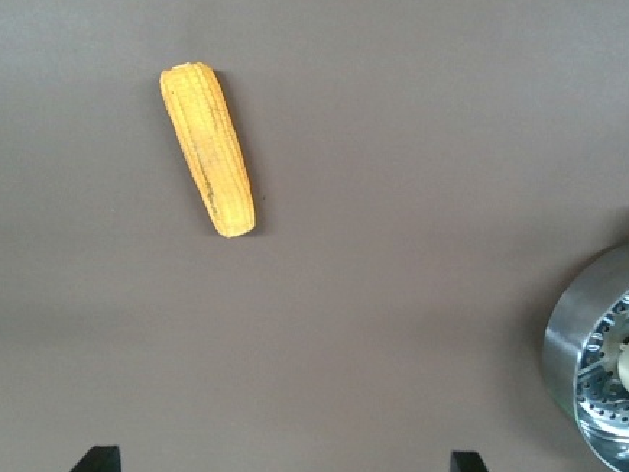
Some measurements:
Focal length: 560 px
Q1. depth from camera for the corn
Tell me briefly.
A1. Roughly 0.465 meters.

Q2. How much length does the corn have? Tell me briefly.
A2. It's about 0.154 meters long.

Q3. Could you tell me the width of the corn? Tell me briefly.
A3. About 0.047 meters, judging by the image.

